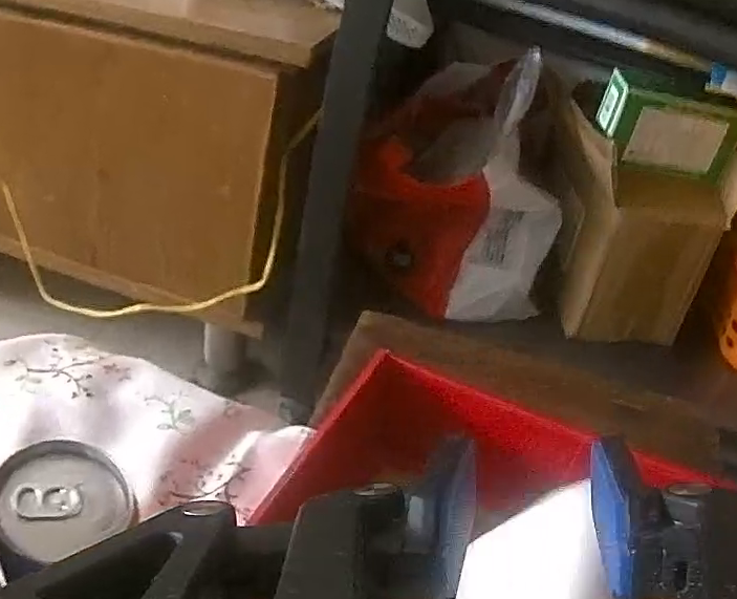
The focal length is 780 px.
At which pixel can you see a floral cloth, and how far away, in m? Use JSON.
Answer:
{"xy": [124, 406], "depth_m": 0.422}

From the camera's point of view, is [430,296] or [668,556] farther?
[430,296]

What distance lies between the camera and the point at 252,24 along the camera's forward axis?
1.966 feet

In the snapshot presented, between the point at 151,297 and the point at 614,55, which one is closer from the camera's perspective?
the point at 151,297

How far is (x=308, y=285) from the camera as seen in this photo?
2.235 ft

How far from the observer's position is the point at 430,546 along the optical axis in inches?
3.84

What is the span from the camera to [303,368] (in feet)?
2.38

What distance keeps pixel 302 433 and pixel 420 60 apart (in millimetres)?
453

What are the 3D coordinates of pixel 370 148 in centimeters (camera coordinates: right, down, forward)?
(0.0, -12.5, 64.6)

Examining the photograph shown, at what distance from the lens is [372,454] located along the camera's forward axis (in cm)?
41.3

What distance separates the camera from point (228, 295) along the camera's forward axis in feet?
2.29

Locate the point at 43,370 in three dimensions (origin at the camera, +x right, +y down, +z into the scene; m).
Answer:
(-0.191, 0.041, 0.428)

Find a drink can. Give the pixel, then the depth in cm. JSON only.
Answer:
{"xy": [61, 500], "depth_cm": 24.4}

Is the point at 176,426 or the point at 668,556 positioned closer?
the point at 668,556

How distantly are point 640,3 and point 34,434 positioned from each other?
0.47m

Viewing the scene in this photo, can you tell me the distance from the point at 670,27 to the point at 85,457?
46.2 centimetres

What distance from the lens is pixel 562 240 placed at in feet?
2.47

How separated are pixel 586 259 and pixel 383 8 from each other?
0.32 metres

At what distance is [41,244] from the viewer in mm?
728
